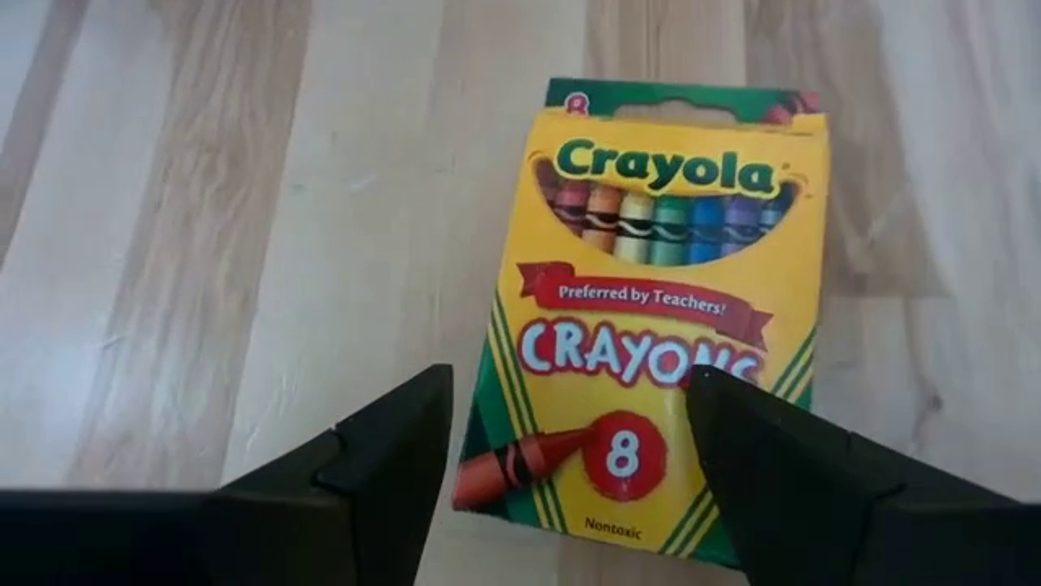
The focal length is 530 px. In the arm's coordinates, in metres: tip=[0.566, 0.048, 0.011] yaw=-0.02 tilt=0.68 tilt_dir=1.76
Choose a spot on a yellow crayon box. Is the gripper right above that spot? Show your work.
Yellow crayon box: pixel (667, 293)
Going straight down, the gripper lands at: (574, 387)
Error right in the picture ≈ 0.021 m
Error up in the picture ≈ 0.020 m
Picture right, in the arm's axes = (cos(yaw), sin(yaw)) = (cos(-0.02), sin(-0.02)) = (1.000, -0.020)
Picture up, in the arm's axes = (-sin(yaw), cos(yaw)) = (0.020, 1.000)
Move = error right · picture right + error up · picture up = 0.021 · (1.000, -0.020) + 0.020 · (0.020, 1.000) = (0.021, 0.020) m
Target = tip + move = (0.566, 0.048) + (0.021, 0.020) = (0.587, 0.068) m
Distance to move = √(0.021² + 0.020²) = 0.029 m
Lined up (within 0.02 m)? 0.029 ≥ 0.02, so no
